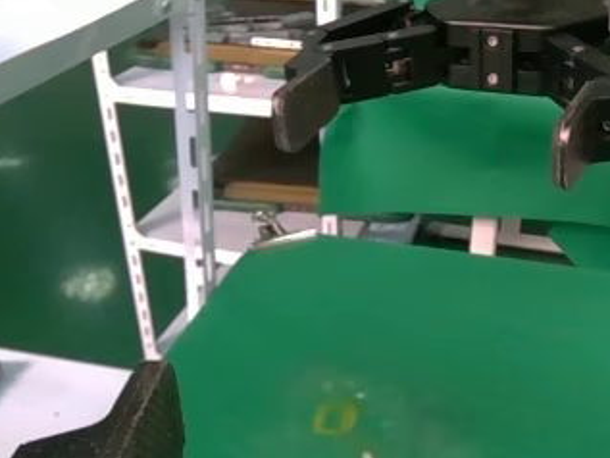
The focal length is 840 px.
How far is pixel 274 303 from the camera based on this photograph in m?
0.836

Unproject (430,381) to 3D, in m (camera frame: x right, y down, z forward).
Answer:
(0.112, 0.137, 0.732)

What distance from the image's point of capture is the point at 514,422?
0.685m

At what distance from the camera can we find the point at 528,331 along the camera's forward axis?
80.1cm

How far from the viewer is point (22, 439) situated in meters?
0.767

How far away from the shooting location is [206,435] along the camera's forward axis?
658 millimetres

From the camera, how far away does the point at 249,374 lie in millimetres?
732

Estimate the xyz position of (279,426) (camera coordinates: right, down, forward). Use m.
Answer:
(-0.020, 0.161, 0.676)

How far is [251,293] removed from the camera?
84.8 cm

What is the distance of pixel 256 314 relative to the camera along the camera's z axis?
81.7 cm

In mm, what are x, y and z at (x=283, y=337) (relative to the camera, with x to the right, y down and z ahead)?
(-18, 103, 784)

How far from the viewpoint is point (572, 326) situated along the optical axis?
810mm
